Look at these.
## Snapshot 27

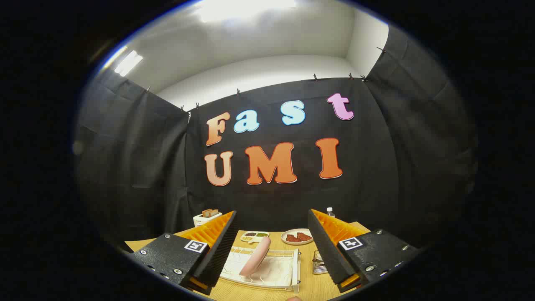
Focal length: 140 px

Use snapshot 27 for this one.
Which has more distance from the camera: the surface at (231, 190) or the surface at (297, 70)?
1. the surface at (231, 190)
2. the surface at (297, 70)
2. the surface at (297, 70)
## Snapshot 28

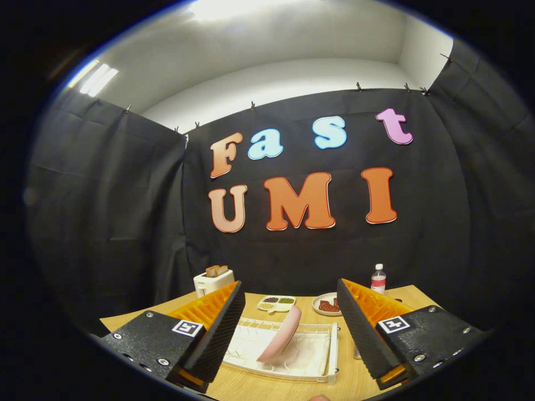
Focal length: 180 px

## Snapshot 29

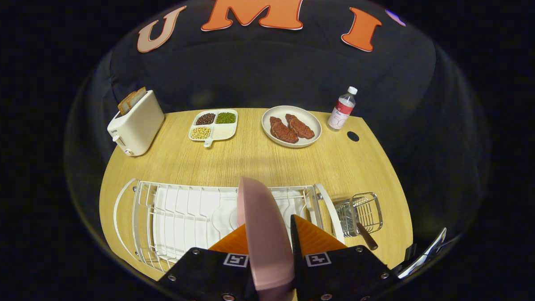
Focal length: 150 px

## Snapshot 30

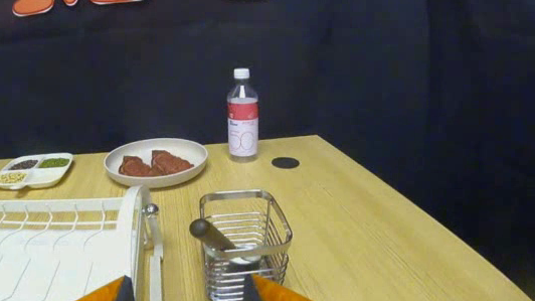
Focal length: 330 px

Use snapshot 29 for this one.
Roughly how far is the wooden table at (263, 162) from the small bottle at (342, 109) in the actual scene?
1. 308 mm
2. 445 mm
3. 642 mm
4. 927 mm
1. 308 mm
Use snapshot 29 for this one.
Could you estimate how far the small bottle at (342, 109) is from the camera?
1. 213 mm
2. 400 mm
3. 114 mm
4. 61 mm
2. 400 mm
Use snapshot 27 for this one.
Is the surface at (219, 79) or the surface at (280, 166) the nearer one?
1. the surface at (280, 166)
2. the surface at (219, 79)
1. the surface at (280, 166)
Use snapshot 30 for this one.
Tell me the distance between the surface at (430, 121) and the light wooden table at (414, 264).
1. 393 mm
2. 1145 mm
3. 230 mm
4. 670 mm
4. 670 mm
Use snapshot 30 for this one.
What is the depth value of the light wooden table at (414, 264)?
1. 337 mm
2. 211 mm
1. 337 mm
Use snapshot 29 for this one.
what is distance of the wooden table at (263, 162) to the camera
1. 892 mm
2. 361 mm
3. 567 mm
2. 361 mm
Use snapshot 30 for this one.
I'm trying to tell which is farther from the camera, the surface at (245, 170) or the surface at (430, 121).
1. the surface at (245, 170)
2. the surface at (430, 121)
2. the surface at (430, 121)
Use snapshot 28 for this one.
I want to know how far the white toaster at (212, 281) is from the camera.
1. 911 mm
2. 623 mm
2. 623 mm
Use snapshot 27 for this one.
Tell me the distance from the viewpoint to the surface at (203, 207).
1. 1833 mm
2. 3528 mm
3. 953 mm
3. 953 mm
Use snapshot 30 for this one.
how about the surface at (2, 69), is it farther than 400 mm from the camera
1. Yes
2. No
1. Yes
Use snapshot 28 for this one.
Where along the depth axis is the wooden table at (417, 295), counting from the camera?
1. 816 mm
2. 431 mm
2. 431 mm
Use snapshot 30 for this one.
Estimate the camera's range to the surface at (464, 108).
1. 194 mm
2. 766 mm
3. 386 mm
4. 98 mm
2. 766 mm
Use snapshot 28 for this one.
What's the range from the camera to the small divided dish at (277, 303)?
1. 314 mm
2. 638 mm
2. 638 mm
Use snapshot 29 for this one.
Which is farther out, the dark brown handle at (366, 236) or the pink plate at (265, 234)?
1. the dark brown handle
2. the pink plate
1. the dark brown handle
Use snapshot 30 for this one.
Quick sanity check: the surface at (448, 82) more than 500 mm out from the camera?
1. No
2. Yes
2. Yes
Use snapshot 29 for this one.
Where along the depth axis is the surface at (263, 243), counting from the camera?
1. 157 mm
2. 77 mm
2. 77 mm
